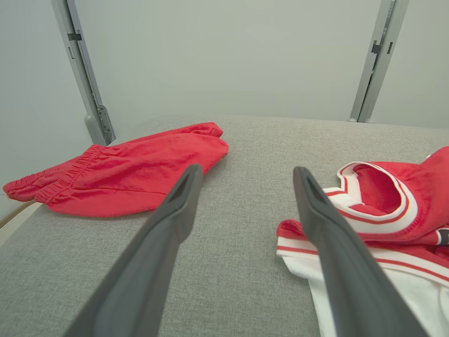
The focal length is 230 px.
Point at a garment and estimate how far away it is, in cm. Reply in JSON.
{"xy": [112, 183], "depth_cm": 27.5}
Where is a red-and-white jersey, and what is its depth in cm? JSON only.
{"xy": [437, 211], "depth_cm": 19.7}
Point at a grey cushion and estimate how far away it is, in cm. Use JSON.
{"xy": [237, 296], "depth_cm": 19.1}
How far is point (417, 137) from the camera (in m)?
0.42
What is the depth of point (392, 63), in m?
0.73
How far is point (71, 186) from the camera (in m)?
0.28
